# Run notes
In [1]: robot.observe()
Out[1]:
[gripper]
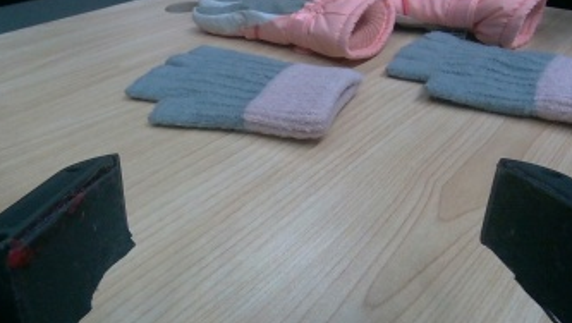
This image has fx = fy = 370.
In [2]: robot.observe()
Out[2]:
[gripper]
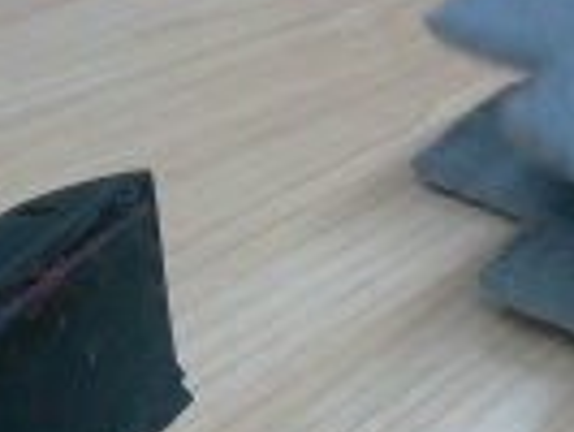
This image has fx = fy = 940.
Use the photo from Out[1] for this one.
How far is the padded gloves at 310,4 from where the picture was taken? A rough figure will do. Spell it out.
three hundred nineteen millimetres
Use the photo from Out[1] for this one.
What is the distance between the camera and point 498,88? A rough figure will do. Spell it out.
two hundred forty-nine millimetres
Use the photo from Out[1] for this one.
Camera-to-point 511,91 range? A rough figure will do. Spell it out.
two hundred forty-five millimetres
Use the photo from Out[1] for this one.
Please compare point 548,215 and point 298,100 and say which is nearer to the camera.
point 548,215
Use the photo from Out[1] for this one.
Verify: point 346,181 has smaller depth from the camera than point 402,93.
yes
